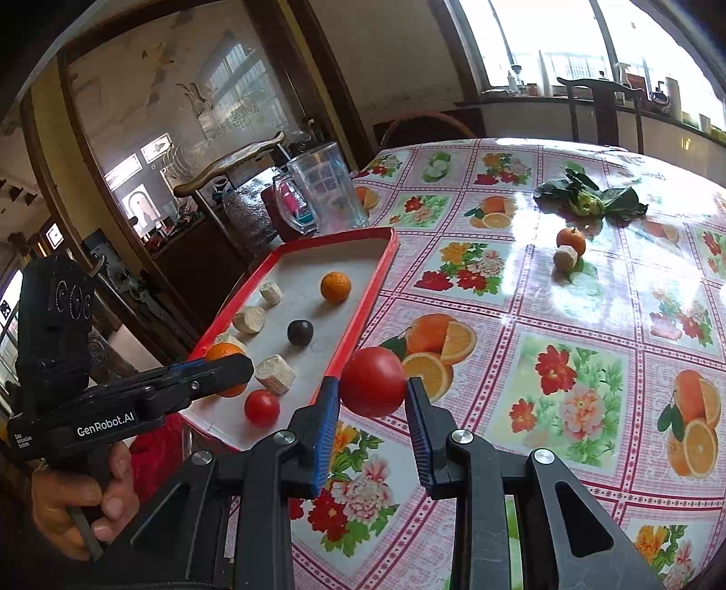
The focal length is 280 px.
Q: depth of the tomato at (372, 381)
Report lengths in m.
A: 0.115 metres from the camera.
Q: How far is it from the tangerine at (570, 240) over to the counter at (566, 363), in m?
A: Best guess: 0.137 metres.
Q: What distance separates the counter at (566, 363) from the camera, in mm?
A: I'd say 171 millimetres.
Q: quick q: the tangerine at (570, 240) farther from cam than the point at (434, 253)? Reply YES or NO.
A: NO.
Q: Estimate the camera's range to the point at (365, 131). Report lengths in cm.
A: About 172.3 centimetres from the camera.
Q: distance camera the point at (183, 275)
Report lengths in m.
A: About 1.052 metres from the camera.
